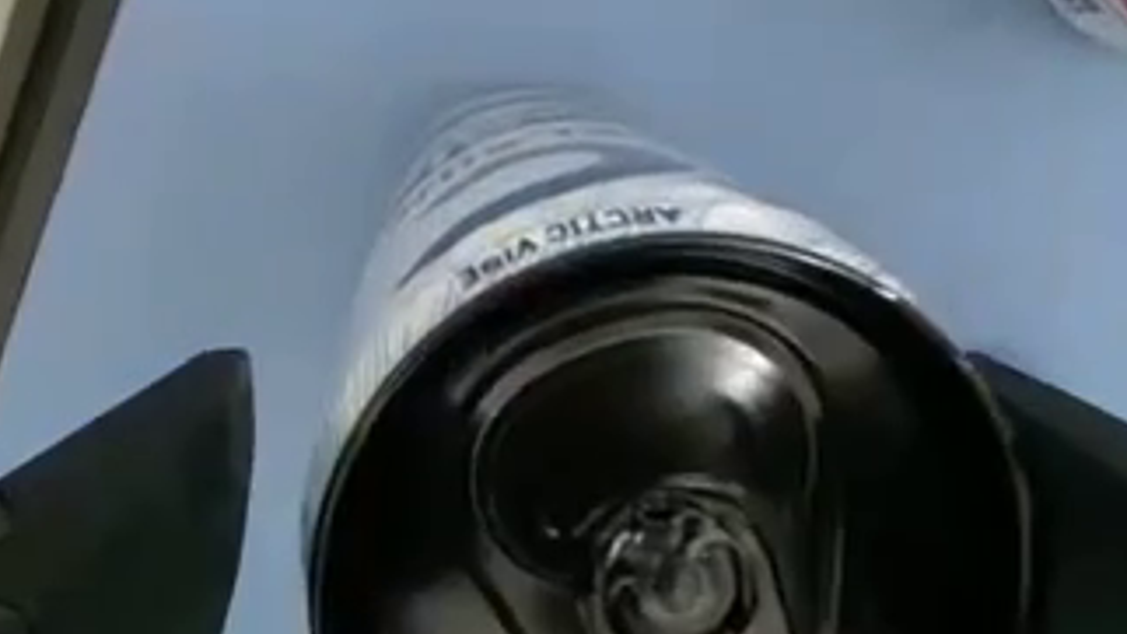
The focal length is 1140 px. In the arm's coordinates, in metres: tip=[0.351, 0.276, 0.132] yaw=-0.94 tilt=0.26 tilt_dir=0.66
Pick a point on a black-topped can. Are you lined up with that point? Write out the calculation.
Black-topped can: at (670, 520)
Spot straight below the gripper: (606, 404)
Error right in the image ≈ 0.002 m
Error up in the image ≈ 0.001 m
Image right, in the arm's axes = (cos(yaw), sin(yaw)) = (cos(-0.94), sin(-0.94)) = (0.590, -0.808)
Image up, in the arm's axes = (-sin(yaw), cos(yaw)) = (0.808, 0.590)
Move = error right × image right + error up × image up = 0.002 × (0.590, -0.808) + 0.001 × (0.808, 0.590) = (0.002, -0.001) m
Goal = tip + move = (0.351, 0.276) + (0.002, -0.001) = (0.353, 0.275) m
Distance to move = √(0.002² + (-0.001)²) = 0.002 m
Lined up (within 0.02 m)? 0.002 < 0.02, so yes
